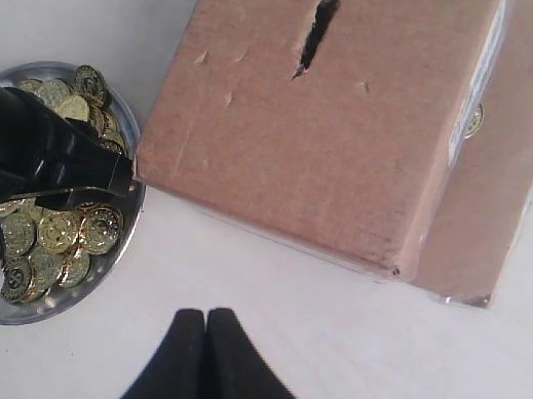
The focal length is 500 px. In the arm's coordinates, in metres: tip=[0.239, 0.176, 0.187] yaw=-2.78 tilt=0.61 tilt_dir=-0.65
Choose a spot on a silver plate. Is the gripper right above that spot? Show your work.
Silver plate: at (2, 313)
Where the gripper would land: (315, 308)
Error right in the image ≈ -0.230 m
Error up in the image ≈ -0.010 m
Image right, in the arm's axes = (cos(yaw), sin(yaw)) = (cos(-2.78), sin(-2.78)) = (-0.935, -0.354)
Image up, in the arm's axes = (-sin(yaw), cos(yaw)) = (0.354, -0.935)
Move = error right * image right + error up * image up = -0.230 * (-0.935, -0.354) + (-0.010) * (0.354, -0.935) = (0.212, 0.091) m
Goal = tip + move = (0.239, 0.176) + (0.212, 0.091) = (0.451, 0.267) m
Length of the move = sqrt(0.212^2 + 0.091^2) = 0.231 m
Lined up (within 0.02 m)? 0.231 >= 0.02, so no
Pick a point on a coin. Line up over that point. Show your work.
Coin: at (59, 226)
Where the gripper would land: (315, 308)
Error right in the image ≈ -0.185 m
Error up in the image ≈ 0.055 m
Image right, in the arm's axes = (cos(yaw), sin(yaw)) = (cos(-2.78), sin(-2.78)) = (-0.935, -0.354)
Image up, in the arm's axes = (-sin(yaw), cos(yaw)) = (0.354, -0.935)
Move = error right * image right + error up * image up = -0.185 * (-0.935, -0.354) + 0.055 * (0.354, -0.935) = (0.192, 0.014) m
Goal = tip + move = (0.239, 0.176) + (0.192, 0.014) = (0.431, 0.190) m
Length of the move = sqrt(0.192^2 + 0.014^2) = 0.193 m
Lined up already (within 0.02 m)? 0.193 >= 0.02, so no
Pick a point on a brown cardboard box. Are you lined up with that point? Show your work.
Brown cardboard box: at (329, 156)
Where the gripper would land: (315, 308)
Error right in the image ≈ 0.020 m
Error up in the image ≈ 0.072 m
Image right, in the arm's axes = (cos(yaw), sin(yaw)) = (cos(-2.78), sin(-2.78)) = (-0.935, -0.354)
Image up, in the arm's axes = (-sin(yaw), cos(yaw)) = (0.354, -0.935)
Move = error right * image right + error up * image up = 0.020 * (-0.935, -0.354) + 0.072 * (0.354, -0.935) = (0.007, -0.074) m
Goal = tip + move = (0.239, 0.176) + (0.007, -0.074) = (0.246, 0.102) m
Length of the move = sqrt(0.007^2 + (-0.074)^2) = 0.074 m
Lined up (within 0.02 m)? 0.074 >= 0.02, so no
